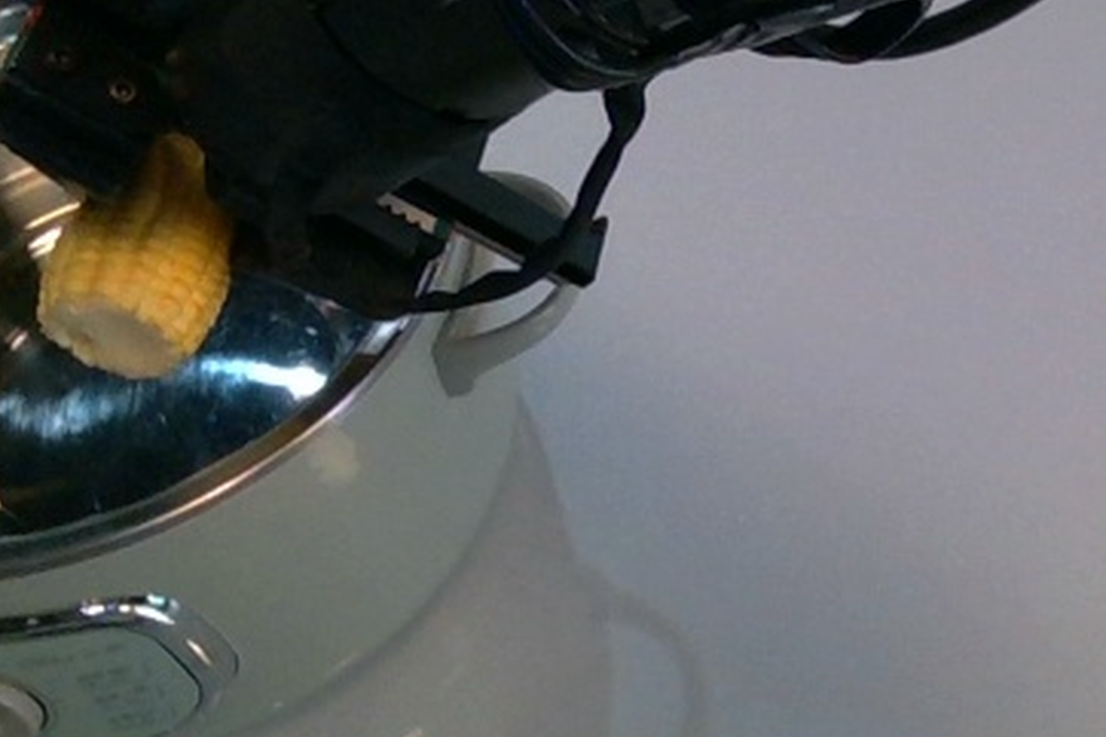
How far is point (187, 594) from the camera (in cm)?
31.6
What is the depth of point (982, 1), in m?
0.19
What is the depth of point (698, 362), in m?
0.49
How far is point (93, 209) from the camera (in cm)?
29.0
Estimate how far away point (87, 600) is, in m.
0.31
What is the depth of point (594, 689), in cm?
42.0
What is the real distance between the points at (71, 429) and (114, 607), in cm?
12.5
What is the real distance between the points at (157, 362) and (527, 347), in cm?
10.2
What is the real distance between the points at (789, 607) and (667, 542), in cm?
5.6
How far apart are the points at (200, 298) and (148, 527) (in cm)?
5.7
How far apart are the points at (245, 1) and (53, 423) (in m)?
0.27
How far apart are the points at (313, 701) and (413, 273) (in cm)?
17.3
